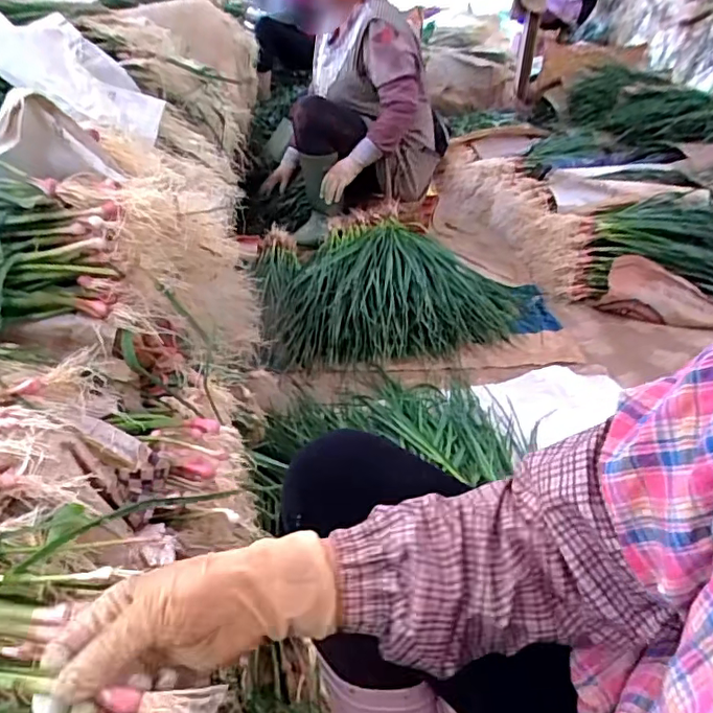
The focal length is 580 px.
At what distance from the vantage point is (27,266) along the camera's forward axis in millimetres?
594

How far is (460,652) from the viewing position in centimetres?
39.3

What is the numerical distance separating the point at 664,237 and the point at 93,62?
58.03 inches

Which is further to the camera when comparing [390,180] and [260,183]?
[260,183]

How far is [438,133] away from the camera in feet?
5.866

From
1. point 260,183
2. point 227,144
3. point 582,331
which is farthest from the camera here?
point 260,183

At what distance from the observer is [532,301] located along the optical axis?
1.600 m

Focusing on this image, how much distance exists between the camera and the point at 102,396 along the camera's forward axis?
2.012 feet

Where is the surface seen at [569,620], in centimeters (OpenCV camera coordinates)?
(14.3, 17.8, 39.2)

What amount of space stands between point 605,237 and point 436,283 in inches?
21.72

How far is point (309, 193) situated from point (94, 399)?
1502mm

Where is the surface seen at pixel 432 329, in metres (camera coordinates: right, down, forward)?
(0.179, -0.063, 1.370)

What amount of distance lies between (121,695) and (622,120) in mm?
2521

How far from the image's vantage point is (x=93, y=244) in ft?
2.015

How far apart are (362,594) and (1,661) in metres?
0.248

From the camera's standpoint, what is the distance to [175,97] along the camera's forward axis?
1.024 m

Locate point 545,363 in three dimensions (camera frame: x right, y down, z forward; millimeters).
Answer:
(450, 16, 1387)

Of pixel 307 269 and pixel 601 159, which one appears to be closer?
pixel 307 269

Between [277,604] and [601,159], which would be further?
[601,159]

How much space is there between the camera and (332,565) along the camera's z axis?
1.244 feet

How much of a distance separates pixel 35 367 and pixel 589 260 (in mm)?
1443

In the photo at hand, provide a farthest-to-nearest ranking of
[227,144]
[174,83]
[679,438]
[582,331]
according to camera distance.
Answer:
[582,331] → [227,144] → [174,83] → [679,438]

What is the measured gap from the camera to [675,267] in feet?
5.313
